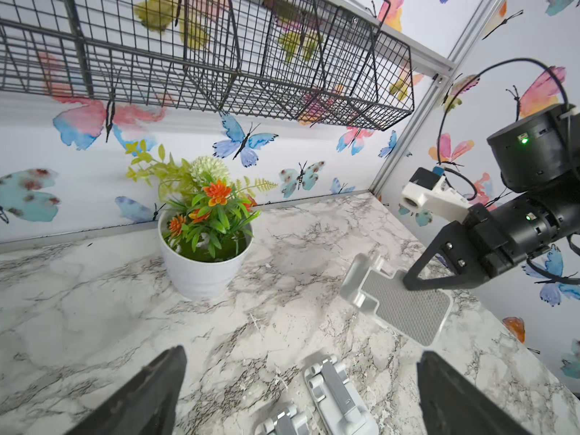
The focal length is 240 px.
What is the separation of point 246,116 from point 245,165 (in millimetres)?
101

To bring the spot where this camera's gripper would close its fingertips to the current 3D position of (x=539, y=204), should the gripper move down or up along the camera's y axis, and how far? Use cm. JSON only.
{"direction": "up", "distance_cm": 6.4}

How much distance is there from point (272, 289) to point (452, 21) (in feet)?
2.325

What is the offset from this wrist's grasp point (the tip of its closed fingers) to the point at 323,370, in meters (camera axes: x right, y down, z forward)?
(0.049, 0.165, 0.270)

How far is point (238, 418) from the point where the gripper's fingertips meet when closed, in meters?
0.292

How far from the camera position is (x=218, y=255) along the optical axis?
0.347 m

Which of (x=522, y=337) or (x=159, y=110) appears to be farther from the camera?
(x=522, y=337)

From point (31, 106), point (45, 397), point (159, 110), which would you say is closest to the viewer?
point (45, 397)

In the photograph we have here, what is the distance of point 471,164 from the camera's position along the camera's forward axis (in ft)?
2.192

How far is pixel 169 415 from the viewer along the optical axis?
0.277ft

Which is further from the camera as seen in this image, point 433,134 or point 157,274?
point 433,134

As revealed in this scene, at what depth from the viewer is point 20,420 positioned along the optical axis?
0.828ft

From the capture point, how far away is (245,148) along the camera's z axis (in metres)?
0.509

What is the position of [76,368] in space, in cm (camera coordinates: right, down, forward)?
(-25.2, 16.8, 29.3)

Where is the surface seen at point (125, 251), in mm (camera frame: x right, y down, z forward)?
(-273, 54, 414)

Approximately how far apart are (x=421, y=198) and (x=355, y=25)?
1.079 ft

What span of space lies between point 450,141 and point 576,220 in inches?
22.28

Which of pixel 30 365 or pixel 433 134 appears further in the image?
pixel 433 134

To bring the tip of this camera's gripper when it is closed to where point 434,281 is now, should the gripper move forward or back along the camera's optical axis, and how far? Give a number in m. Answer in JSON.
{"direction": "forward", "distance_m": 0.160}

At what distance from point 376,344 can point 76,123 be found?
57.2 centimetres

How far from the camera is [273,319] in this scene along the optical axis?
0.414 meters

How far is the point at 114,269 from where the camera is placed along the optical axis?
38.8 centimetres

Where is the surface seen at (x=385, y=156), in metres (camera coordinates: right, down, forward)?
(0.332, -0.195, 0.836)

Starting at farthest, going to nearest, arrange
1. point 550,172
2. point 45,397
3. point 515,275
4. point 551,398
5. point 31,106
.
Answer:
point 515,275, point 551,398, point 31,106, point 45,397, point 550,172

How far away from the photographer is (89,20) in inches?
11.24

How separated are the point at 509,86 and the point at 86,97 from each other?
85.3 cm

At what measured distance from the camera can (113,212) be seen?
1.449 ft
